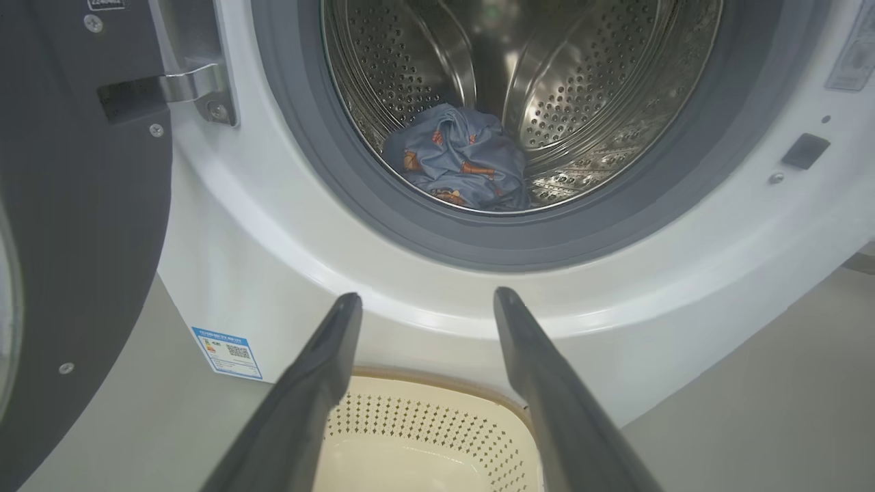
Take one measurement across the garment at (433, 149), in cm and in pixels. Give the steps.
Actual span ≈ 16.8 cm
Edge pixels: (386, 139), (522, 169)
Span in the image = √((522 − 386)² + (169 − 139)²) = 139 px
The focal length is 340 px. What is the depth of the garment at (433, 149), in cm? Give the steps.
Depth = focal length × actual span ÷ span in the image = 340 × 16.8 ÷ 139 = 41.1 cm
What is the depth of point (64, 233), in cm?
15.4
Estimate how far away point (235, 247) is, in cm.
28.5
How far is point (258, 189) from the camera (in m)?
0.266
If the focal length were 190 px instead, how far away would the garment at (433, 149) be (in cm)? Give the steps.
Depth = focal length × actual span ÷ span in the image = 190 × 16.8 ÷ 139 = 23.0 cm
